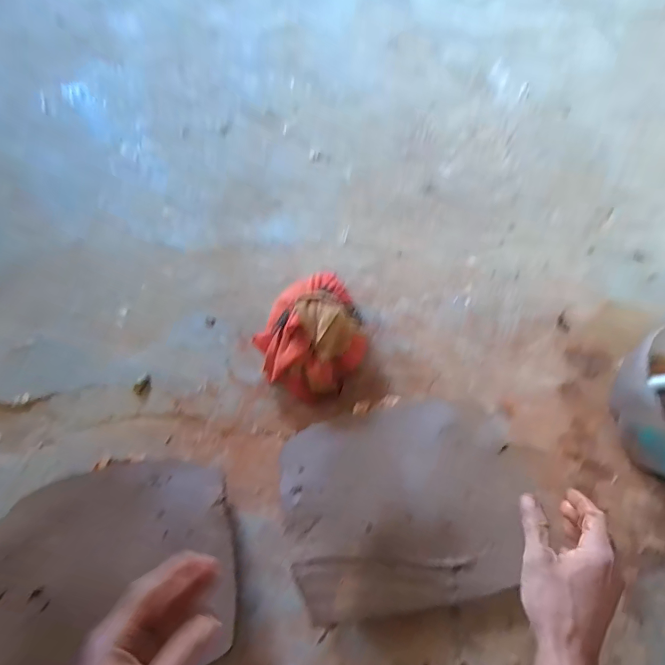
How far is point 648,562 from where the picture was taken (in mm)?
491

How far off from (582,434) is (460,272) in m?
0.349

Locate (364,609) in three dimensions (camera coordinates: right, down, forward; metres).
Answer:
(0.037, 0.310, 0.443)

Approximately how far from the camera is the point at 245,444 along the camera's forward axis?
641 mm

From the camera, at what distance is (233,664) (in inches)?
18.80

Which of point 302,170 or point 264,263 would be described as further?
point 302,170

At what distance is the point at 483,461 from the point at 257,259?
53.1 cm

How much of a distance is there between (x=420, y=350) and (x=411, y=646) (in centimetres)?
41.7

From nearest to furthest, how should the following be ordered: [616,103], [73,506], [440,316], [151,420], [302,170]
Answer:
[73,506], [151,420], [440,316], [302,170], [616,103]

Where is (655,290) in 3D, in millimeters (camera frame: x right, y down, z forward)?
(595, -74, 740)

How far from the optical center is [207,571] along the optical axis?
0.391 meters

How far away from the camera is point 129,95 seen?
1113mm

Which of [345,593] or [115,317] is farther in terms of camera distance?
[115,317]

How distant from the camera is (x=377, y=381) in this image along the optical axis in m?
0.667

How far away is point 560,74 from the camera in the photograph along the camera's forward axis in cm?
111.3

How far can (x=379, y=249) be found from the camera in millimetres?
827

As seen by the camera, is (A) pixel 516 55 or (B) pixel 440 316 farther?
(A) pixel 516 55

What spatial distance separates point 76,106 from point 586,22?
1.356 m

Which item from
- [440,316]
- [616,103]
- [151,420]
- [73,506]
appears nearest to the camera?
[73,506]

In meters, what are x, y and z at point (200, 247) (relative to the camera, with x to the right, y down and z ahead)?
(-0.240, -0.150, 0.838)

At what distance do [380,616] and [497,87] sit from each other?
1.189m

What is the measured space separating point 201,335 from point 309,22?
3.408 ft

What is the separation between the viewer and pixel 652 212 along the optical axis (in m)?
0.835
